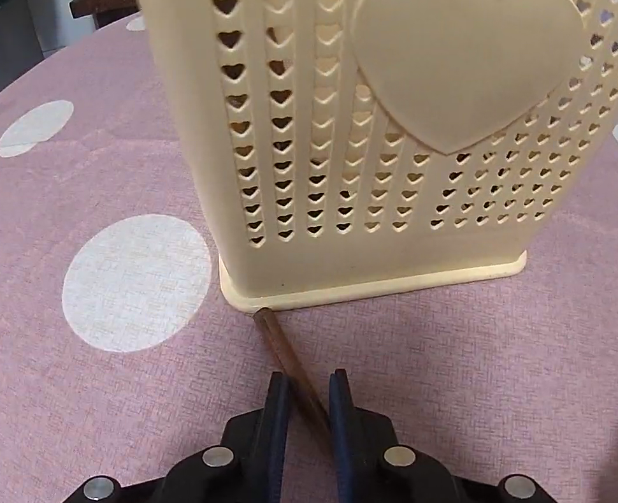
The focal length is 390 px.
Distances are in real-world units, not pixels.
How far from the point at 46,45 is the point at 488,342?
93.3cm

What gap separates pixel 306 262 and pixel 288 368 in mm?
36

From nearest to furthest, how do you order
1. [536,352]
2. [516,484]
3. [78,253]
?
1. [516,484]
2. [536,352]
3. [78,253]

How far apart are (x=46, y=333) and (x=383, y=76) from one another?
15.4 cm

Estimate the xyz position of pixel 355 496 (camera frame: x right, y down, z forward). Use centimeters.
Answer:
(0.9, 4.9, 6.7)

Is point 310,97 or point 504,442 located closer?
point 310,97

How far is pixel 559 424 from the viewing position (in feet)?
0.37

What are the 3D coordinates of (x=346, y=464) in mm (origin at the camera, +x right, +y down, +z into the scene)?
(8, 47, 78)

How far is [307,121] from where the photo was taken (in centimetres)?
8.0

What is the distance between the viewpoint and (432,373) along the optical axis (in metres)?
0.13

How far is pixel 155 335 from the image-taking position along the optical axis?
5.33 inches

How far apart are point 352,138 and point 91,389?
12.2 cm

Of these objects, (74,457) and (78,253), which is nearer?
(74,457)

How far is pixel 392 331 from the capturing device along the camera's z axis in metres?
0.14

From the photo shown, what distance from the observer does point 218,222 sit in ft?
0.35

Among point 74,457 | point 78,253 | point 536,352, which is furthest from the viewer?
point 78,253

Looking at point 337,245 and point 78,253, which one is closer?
point 337,245

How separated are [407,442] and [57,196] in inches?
8.11

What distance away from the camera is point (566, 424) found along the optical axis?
0.11 meters

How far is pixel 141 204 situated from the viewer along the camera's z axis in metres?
0.18

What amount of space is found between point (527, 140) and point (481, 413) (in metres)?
0.09

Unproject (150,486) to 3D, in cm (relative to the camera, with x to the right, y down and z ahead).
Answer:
(-3.5, 5.1, 7.0)

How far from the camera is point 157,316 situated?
0.14 meters
